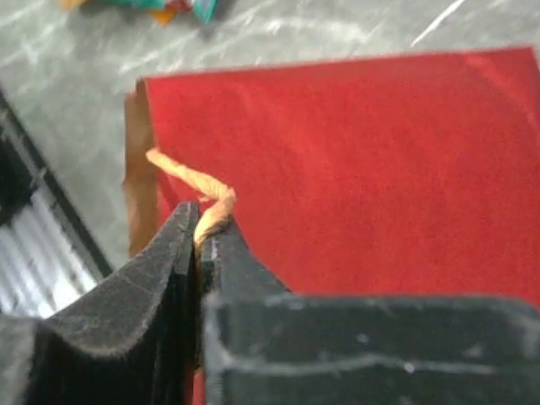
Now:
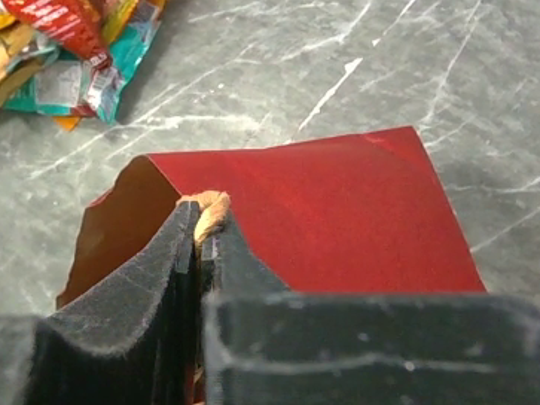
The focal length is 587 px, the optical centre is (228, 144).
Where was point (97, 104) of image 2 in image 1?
[193, 0]
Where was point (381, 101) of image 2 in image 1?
[512, 21]
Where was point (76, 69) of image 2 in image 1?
out of view
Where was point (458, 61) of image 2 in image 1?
out of view
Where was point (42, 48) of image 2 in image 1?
out of view
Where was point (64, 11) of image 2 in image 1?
out of view
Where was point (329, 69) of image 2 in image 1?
out of view
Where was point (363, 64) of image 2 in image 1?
out of view
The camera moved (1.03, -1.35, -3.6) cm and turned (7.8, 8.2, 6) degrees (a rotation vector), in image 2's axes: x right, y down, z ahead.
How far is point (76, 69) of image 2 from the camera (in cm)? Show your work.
Same point in image 1: out of view, so can't triangulate
Estimated depth ~ 62.0 cm
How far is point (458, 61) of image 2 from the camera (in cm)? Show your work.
Same point in image 1: out of view, so can't triangulate
Estimated depth ~ 56.2 cm
